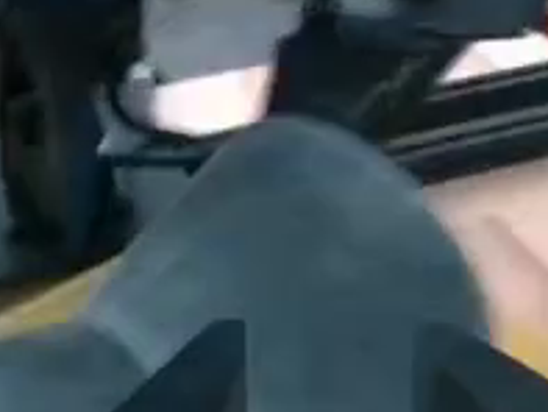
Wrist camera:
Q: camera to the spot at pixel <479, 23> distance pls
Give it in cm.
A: Somewhere near 25.3 centimetres.
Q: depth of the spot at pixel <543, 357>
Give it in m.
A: Maybe 0.387 metres.
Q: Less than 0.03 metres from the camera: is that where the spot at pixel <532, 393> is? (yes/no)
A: No.
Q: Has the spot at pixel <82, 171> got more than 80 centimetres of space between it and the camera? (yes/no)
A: No.
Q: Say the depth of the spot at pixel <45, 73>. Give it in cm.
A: Around 37.5 centimetres.
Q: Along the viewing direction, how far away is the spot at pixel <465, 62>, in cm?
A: Around 61.5 centimetres.
